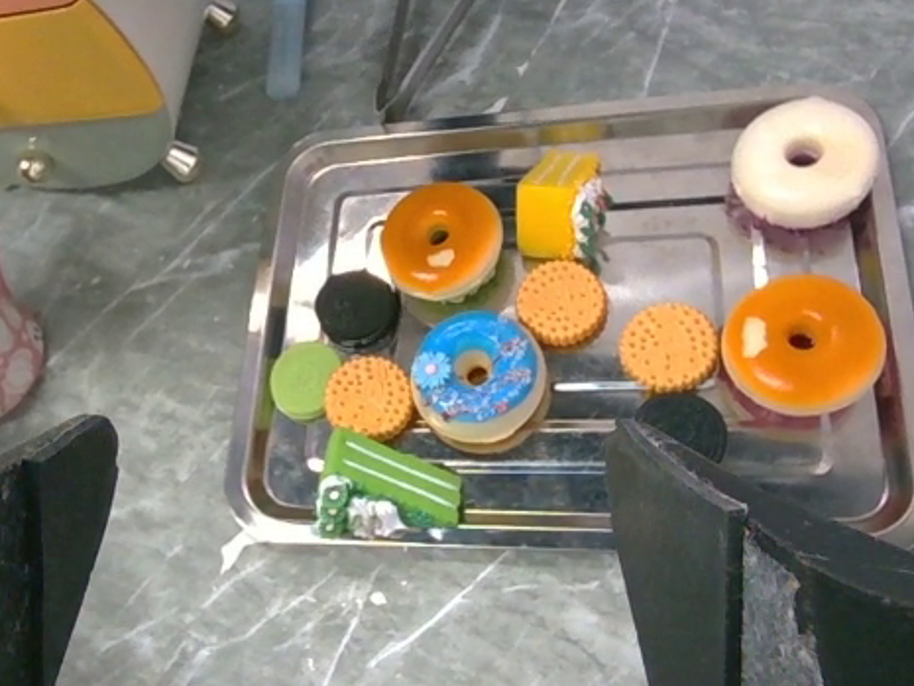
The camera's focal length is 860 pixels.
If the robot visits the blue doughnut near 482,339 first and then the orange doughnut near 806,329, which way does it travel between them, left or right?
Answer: right
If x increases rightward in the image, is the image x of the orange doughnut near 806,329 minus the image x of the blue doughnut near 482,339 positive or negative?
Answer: positive
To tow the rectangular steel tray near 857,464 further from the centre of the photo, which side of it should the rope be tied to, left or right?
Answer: right
